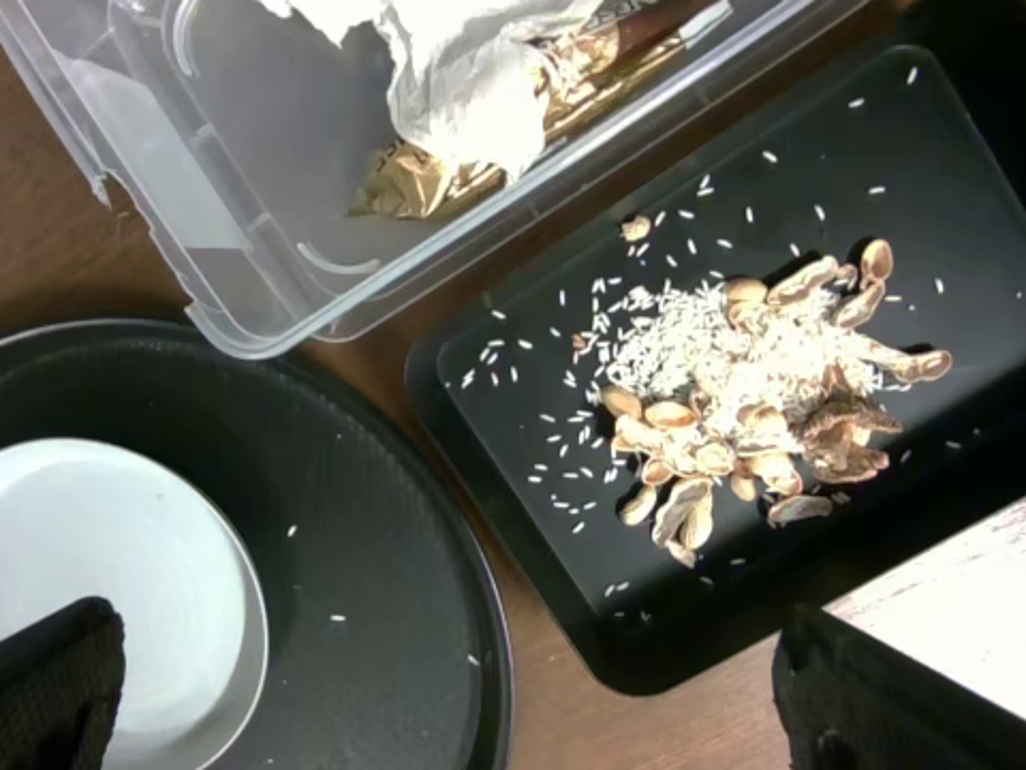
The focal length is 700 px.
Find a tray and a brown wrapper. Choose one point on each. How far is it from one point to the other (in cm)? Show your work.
Tray: at (900, 140), depth ~ 29.3 cm
Brown wrapper: at (610, 56), depth ~ 27.4 cm
Offset in the image plane ~ 13.1 cm
Depth offset = 29.3 - 27.4 = 1.9 cm
Straight-line distance = sqrt(offset in the image plane**2 + depth offset**2) = sqrt(13.1**2 + 1.9**2) = 13.2 cm
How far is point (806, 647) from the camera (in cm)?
8.6
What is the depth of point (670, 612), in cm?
32.9
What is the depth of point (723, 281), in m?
0.306
